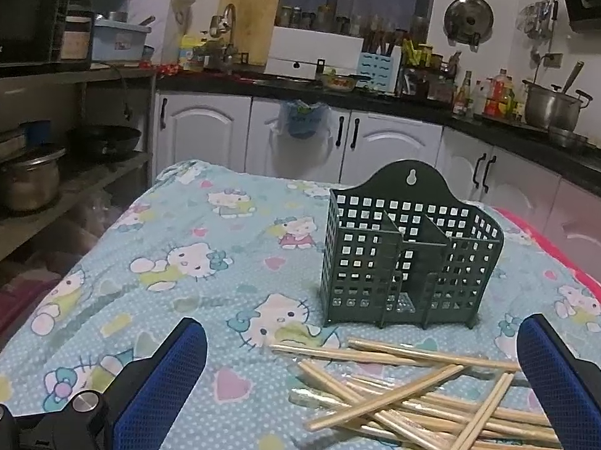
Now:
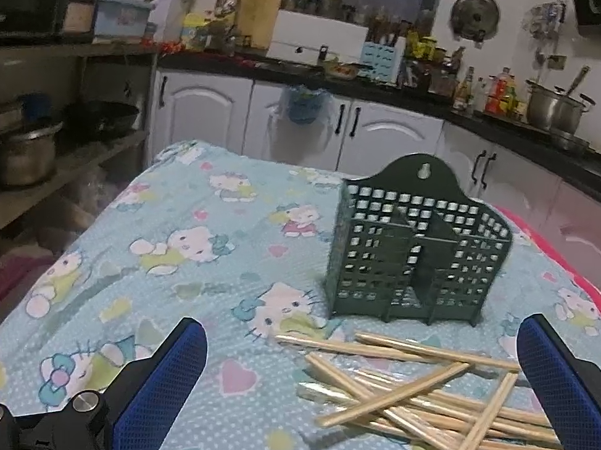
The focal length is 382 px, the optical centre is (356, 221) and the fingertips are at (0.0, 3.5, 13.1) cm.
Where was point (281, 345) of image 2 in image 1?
[275, 353]
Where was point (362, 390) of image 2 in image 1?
[353, 395]
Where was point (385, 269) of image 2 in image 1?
[376, 275]
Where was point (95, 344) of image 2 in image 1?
[96, 358]
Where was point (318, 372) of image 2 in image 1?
[310, 378]
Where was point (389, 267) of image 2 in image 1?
[380, 273]
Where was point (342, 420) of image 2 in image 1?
[332, 423]
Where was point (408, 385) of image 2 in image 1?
[399, 388]
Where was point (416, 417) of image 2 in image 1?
[407, 419]
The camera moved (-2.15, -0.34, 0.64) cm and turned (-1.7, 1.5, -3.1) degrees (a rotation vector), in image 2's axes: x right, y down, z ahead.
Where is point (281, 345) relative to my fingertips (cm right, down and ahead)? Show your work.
Same point in image 1: (275, 353)
Lens distortion: too large to triangulate
Depth by eye ~ 31.3 cm
Right of the camera ~ -6.5 cm
Down from the camera ~ 10.8 cm
Offset = (right, down, depth) - fingertips = (-6.5, 10.8, 31.3) - (0.0, 3.5, 13.1) = (-6.5, 7.3, 18.2) cm
If I closed now, would that point be between the fingertips? no
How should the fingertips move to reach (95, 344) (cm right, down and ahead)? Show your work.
Same point in image 1: (96, 358)
Lens distortion: too large to triangulate
Depth by eye ~ 24.2 cm
Right of the camera ~ -20.9 cm
Down from the camera ~ 10.0 cm
Offset = (right, down, depth) - fingertips = (-20.9, 10.0, 24.2) - (0.0, 3.5, 13.1) = (-20.9, 6.5, 11.1) cm
If I closed now, would that point be between the fingertips? no
